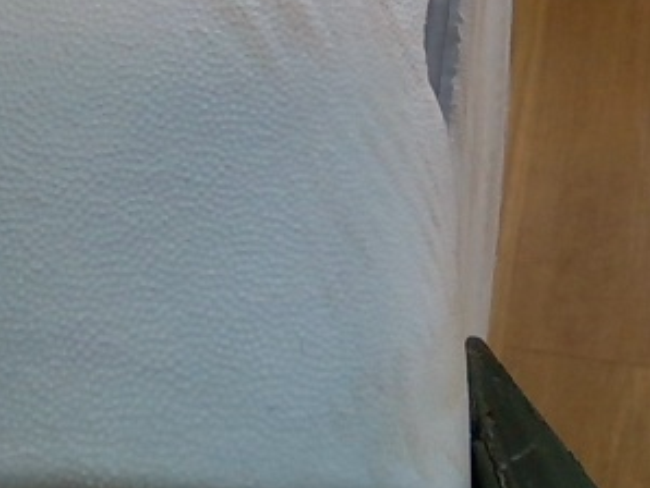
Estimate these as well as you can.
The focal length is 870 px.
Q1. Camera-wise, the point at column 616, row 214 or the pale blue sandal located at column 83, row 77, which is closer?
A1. pale blue sandal located at column 83, row 77

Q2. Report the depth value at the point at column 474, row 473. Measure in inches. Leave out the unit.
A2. 3

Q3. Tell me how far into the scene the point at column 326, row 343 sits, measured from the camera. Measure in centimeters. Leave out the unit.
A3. 7

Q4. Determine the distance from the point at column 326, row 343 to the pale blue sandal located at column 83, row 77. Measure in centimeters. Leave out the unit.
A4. 3

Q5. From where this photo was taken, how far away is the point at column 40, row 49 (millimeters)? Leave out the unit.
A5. 65

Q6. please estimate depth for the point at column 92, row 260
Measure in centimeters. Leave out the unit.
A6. 6

